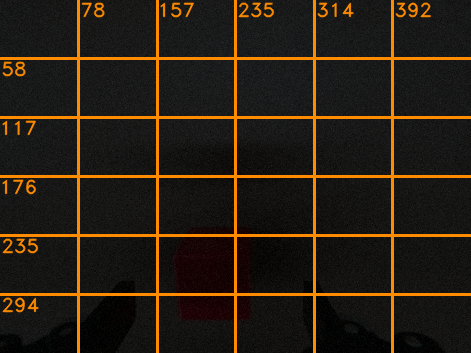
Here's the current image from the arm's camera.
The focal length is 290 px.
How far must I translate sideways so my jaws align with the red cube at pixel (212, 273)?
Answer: 0.5 cm to the left, approximately.
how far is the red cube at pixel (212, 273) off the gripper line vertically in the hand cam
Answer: Just 0.4 cm up.
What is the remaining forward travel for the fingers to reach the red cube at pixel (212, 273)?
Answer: Around 1.1 cm forward.
